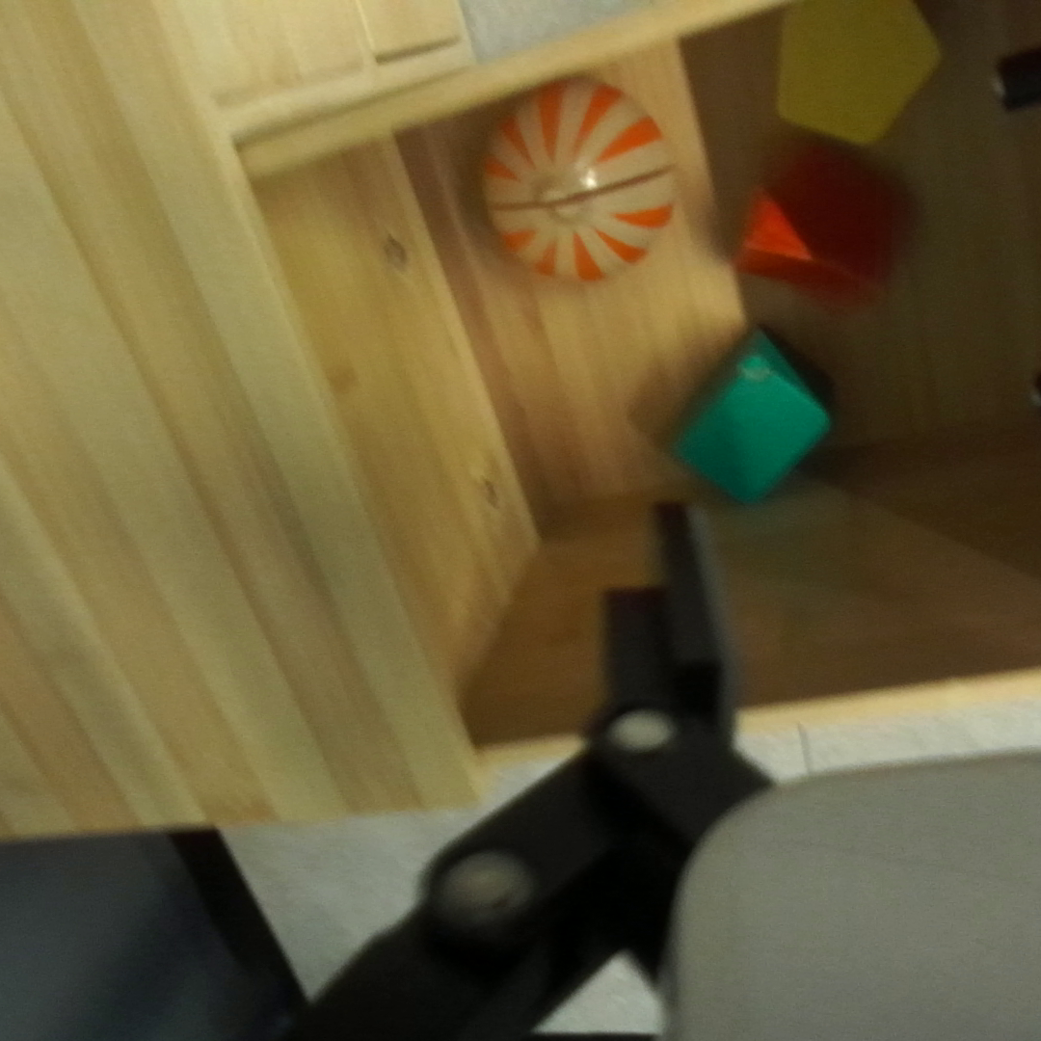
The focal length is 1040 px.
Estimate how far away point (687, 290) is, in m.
0.335
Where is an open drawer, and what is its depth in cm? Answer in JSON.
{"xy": [1008, 600], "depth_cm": 24.4}
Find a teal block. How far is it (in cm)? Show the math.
Position in the image: (754, 420)
Edges: (702, 478), (799, 371)
Size in pixels = sqrt((799 - 702)**2 + (478 - 371)**2) = 144 px
True size ~ 4.5 cm
Depth = focal length * true size / size in pixels = 1040 * 4.5 / 144 = 32.5 cm
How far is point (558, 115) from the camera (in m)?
0.279
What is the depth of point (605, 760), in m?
0.106
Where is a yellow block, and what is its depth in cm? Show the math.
Position in the image: (858, 67)
Edges: (778, 72), (932, 72)
Size in pixels = 932 - 778 = 154 px
True size ~ 4.1 cm
Depth = focal length * true size / size in pixels = 1040 * 4.1 / 154 = 27.7 cm
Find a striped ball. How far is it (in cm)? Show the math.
Position in the image: (577, 180)
Edges: (491, 226), (665, 139)
Size in pixels = sqrt((665 - 491)**2 + (226 - 139)**2) = 195 px
True size ~ 5.4 cm
Depth = focal length * true size / size in pixels = 1040 * 5.4 / 195 = 28.8 cm
